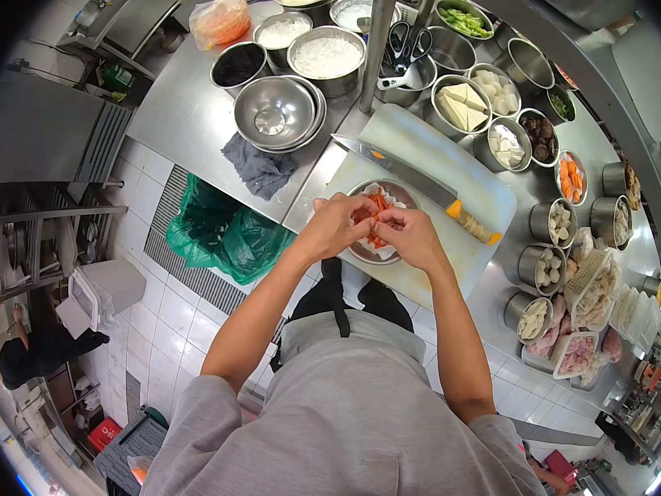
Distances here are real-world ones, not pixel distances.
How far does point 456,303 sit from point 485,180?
306 millimetres

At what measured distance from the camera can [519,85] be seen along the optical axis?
402mm

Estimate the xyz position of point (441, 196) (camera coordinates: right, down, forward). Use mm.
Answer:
(226, -108, 479)

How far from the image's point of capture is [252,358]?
34.2cm

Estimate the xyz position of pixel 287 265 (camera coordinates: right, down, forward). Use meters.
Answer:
(-0.061, 0.025, 0.354)

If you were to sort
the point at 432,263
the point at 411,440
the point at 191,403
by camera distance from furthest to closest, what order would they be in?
the point at 432,263 > the point at 191,403 > the point at 411,440

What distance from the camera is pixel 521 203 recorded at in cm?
50.3

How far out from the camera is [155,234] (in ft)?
4.995

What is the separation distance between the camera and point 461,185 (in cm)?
47.4

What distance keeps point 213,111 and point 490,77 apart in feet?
2.259

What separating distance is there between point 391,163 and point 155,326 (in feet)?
6.758

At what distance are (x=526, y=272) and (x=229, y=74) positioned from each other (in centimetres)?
85.1

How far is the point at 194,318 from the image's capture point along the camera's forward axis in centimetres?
156.9

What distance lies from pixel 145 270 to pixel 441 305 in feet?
6.489

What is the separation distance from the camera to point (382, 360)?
35.3 cm

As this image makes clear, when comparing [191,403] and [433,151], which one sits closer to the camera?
[191,403]

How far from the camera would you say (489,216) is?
477mm

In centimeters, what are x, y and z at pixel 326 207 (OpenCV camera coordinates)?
(-0.6, -5.9, 37.3)

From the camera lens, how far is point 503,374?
1.465m

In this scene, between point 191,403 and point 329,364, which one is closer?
point 191,403

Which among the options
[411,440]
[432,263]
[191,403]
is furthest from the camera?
[432,263]

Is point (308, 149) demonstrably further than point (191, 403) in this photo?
Yes

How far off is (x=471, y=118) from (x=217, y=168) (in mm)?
573
